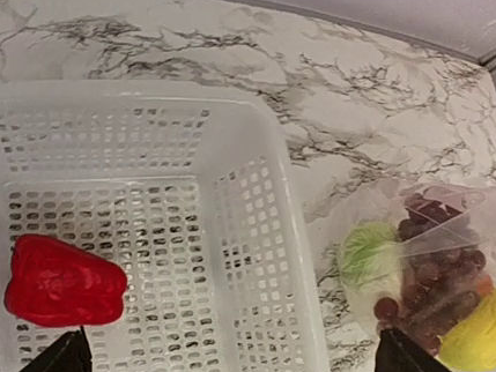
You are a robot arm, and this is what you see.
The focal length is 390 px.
**Question:** Turn this picture through a full turn: is the white perforated basket at [155, 176] then on the left or right of it?
A. left
B. right
**Answer:** A

**Question:** In a 1x2 grid whose cells are indexed by decreasing x, which cell contains the red bell pepper at [63, 285], column 0 or column 1?
A. column 0
B. column 1
**Answer:** B

